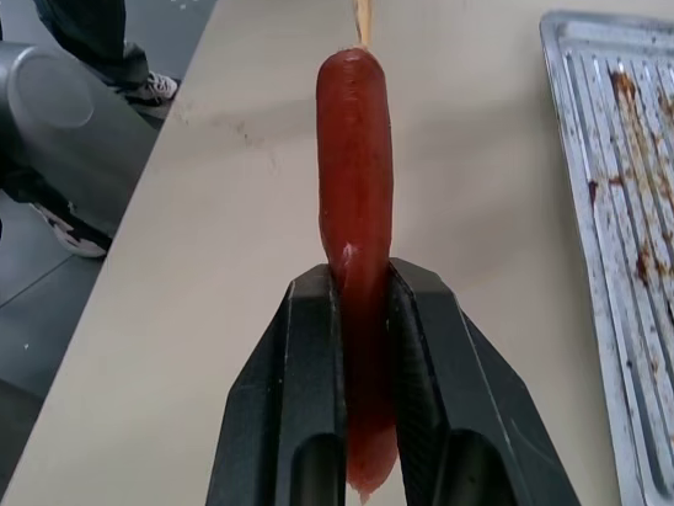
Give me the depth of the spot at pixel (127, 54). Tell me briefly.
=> The spot at pixel (127, 54) sits 40.6 in from the camera.
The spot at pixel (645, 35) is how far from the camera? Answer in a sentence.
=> Along the camera's viewing axis, the spot at pixel (645, 35) is 9.1 in out.
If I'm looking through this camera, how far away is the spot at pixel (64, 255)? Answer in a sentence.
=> The camera depth at the spot at pixel (64, 255) is 38.9 in.
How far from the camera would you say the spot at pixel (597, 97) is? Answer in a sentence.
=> Looking through the camera, the spot at pixel (597, 97) is about 8.8 in away.
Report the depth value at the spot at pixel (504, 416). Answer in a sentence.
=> The image puts the spot at pixel (504, 416) at a depth of 2.4 in.
